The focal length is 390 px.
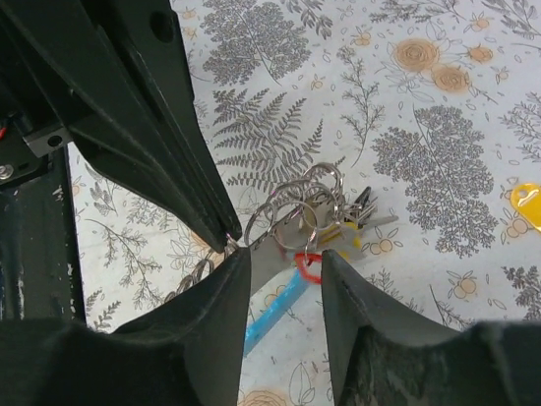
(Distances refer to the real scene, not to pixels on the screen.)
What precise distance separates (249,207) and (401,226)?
0.118 m

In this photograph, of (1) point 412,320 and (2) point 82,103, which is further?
(2) point 82,103

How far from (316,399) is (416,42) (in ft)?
1.029

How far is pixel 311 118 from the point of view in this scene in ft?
1.100

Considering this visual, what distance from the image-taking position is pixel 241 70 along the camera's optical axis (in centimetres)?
37.4

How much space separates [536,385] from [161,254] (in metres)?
0.297

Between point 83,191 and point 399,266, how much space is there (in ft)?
0.900

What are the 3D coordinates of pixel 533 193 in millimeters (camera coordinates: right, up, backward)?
(186, 7, -262)

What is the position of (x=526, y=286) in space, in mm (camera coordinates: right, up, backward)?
(171, -56, -246)

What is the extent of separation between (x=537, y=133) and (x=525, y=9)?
0.138 meters

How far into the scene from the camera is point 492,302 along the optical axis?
0.807 ft

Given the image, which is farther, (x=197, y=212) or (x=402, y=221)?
(x=402, y=221)

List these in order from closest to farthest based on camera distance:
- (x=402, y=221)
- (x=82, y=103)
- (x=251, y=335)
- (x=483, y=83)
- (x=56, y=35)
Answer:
1. (x=56, y=35)
2. (x=82, y=103)
3. (x=251, y=335)
4. (x=402, y=221)
5. (x=483, y=83)

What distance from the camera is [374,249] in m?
0.276

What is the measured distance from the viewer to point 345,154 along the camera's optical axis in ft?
1.029

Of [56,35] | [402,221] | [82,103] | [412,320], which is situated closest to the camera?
[412,320]

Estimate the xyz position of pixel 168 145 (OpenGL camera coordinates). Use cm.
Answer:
(-3.5, 2.0, -13.7)

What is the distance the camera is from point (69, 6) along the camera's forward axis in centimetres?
11.3

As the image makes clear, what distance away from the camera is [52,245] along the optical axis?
326 millimetres

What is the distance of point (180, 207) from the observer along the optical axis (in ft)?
0.495

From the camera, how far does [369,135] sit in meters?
0.318

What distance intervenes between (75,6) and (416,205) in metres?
0.245

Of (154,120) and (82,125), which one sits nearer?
(154,120)
